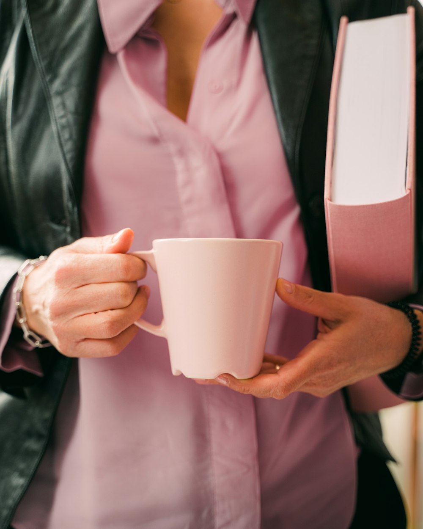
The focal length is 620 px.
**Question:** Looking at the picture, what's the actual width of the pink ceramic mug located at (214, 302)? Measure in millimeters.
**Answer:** 91 millimeters

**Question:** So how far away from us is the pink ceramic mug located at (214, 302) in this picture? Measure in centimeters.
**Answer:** 40.1 centimeters

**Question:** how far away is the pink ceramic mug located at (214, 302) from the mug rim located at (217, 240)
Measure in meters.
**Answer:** 0.042 meters

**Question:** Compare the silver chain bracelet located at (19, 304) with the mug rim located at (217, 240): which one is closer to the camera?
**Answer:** the mug rim

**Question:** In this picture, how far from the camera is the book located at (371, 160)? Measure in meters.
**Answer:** 0.454 meters

